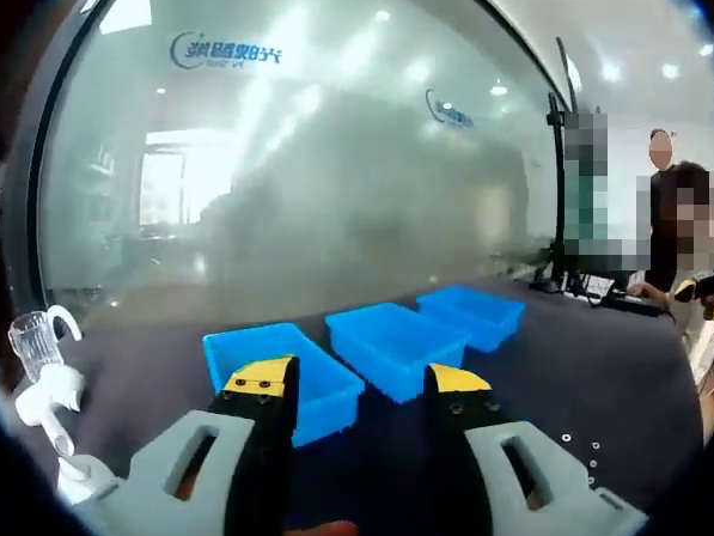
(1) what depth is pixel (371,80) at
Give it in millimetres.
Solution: I'd say 478 mm.
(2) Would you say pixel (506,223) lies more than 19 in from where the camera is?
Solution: yes
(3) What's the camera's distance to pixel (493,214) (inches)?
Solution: Maybe 32.9 in.
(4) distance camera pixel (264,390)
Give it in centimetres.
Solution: Looks like 7.9 cm.
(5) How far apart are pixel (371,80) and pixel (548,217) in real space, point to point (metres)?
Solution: Somewhere around 1.430 m.
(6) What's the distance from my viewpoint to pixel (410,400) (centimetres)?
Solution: The depth is 24.1 cm.
